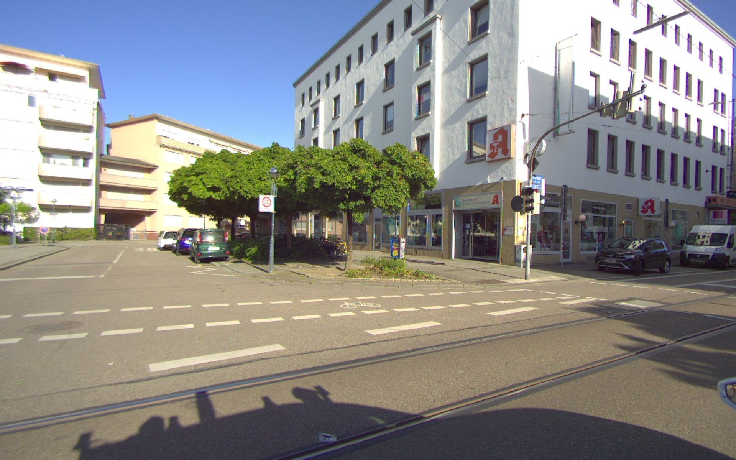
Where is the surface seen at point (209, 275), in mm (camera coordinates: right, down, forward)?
(-5467, 1404, 12800)

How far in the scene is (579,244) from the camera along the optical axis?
21.6 meters

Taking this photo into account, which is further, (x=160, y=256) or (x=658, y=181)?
(x=658, y=181)

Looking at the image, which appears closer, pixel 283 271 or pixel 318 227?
pixel 283 271

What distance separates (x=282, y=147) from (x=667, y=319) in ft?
52.6

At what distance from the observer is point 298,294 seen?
371 inches

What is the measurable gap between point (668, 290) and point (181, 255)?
2298cm

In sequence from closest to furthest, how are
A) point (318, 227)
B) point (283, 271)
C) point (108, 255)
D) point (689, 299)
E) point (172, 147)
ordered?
1. point (689, 299)
2. point (283, 271)
3. point (108, 255)
4. point (318, 227)
5. point (172, 147)

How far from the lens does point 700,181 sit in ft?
98.0

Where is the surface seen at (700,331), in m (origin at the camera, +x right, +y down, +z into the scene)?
(5.44, 1.56, 6.23)

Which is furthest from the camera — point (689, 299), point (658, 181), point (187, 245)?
point (658, 181)

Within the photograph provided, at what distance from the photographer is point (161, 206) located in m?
49.9

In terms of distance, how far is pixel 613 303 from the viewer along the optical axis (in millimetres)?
8631

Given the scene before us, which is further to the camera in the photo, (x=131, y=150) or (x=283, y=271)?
(x=131, y=150)

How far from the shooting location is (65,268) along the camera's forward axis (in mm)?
13759

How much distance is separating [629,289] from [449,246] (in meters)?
11.1

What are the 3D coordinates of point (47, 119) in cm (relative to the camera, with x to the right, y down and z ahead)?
(-3329, -1127, 3887)

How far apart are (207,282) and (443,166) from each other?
49.3ft

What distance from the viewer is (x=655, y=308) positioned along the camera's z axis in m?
8.16

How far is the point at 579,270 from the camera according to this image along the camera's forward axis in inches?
629

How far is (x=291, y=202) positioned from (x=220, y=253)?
181 inches

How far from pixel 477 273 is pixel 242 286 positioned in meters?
8.39

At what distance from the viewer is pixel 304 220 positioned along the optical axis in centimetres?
4135
